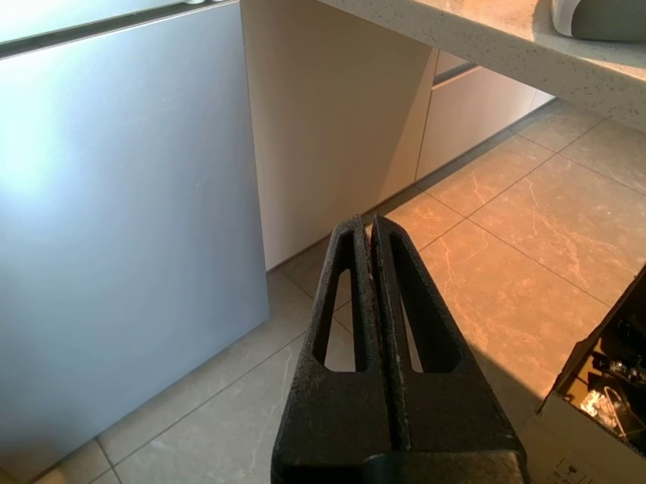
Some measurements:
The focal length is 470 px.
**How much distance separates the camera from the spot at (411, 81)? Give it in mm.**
1161 mm, roughly.

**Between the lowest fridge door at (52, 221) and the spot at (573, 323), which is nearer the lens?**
The lowest fridge door at (52, 221) is closer to the camera.

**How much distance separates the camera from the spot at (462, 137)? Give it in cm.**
That's 149.8 cm.

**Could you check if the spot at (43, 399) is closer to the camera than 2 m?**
Yes

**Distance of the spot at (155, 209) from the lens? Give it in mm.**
Its depth is about 757 mm.

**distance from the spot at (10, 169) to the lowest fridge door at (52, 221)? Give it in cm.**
Roughly 9.5 cm in a straight line.

